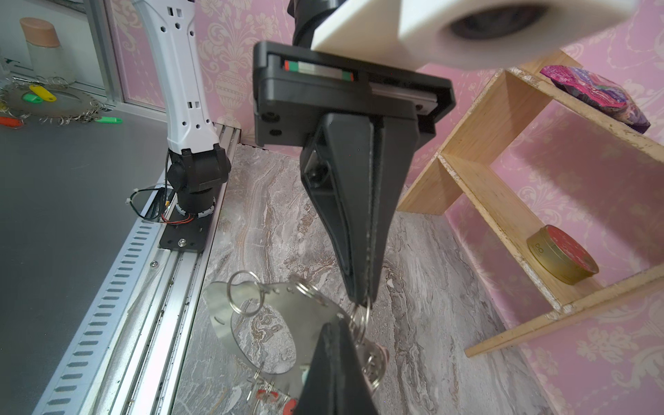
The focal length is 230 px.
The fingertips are 32.6 cm off the table.
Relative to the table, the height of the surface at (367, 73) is 39.6 cm.
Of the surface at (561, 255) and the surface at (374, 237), the surface at (374, 237) is higher.
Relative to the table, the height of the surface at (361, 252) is 34.5 cm.
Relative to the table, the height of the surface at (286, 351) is 0.0 cm.
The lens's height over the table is 42.1 cm.
